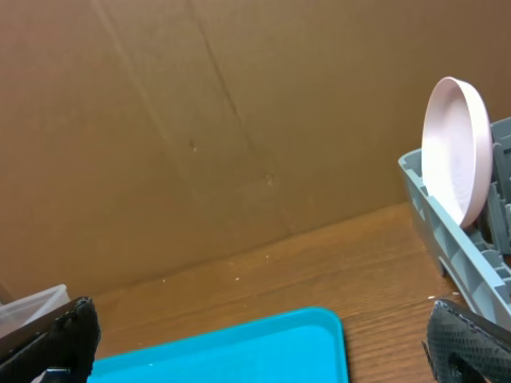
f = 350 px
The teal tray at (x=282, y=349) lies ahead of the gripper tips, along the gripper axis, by 0.213 metres.
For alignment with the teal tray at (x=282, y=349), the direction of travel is right.
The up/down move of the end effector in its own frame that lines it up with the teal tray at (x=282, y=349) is 0.261 metres down.
